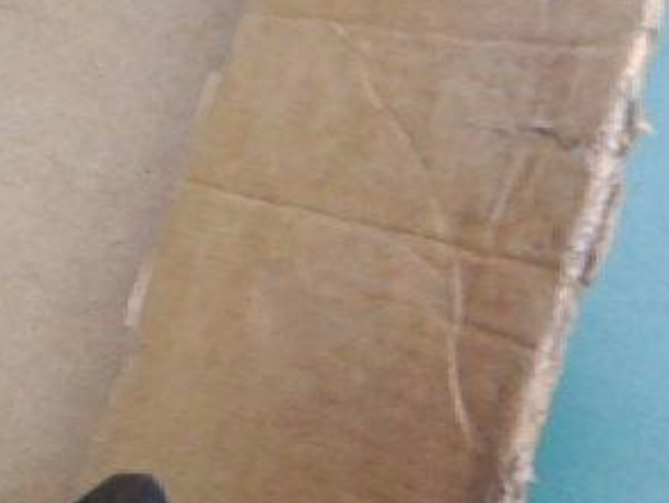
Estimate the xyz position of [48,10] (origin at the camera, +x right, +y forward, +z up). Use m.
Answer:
(-0.070, 0.292, 0.060)

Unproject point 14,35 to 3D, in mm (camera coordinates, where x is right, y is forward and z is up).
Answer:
(-78, 292, 54)

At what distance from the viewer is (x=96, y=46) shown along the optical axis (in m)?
0.291

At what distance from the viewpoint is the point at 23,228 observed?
28.9 centimetres

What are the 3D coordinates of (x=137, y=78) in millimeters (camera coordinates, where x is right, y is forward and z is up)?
(-49, 289, 43)

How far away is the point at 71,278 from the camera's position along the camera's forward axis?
287mm

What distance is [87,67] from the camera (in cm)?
29.0

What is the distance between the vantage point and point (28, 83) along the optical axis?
0.291 m

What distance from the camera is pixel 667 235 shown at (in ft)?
0.921

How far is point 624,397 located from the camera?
0.279 m

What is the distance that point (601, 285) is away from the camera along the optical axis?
0.281m

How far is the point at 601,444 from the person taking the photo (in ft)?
0.913
